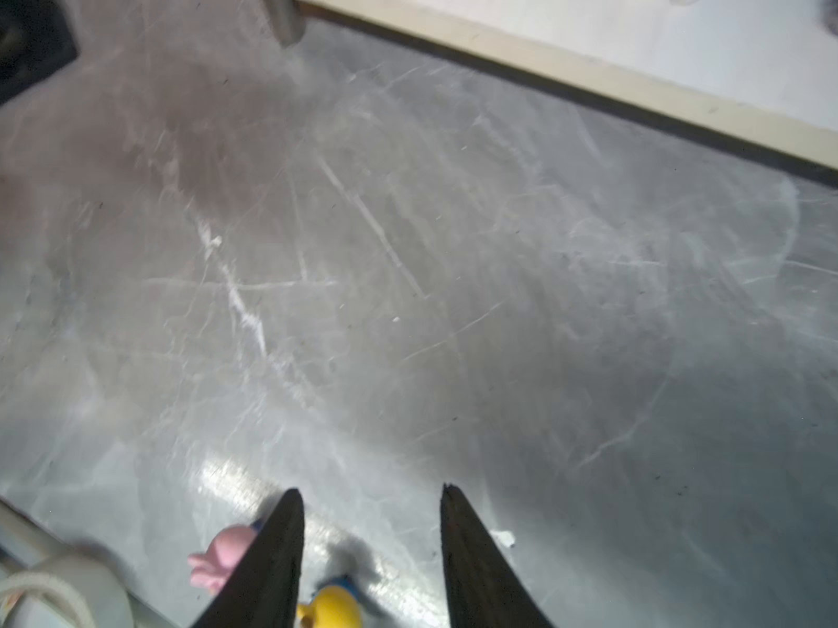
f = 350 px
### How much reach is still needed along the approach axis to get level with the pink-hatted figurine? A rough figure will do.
3cm

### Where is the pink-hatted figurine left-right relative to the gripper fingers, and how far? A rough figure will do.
8cm to the left

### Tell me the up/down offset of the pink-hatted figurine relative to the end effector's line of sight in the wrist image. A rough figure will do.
9cm down

